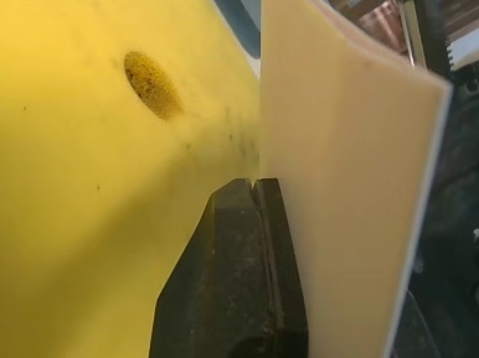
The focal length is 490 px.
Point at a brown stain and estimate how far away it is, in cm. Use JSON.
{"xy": [152, 83], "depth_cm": 24.8}
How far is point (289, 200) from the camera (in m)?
0.069
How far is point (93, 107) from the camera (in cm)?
20.3
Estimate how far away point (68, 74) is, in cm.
20.0
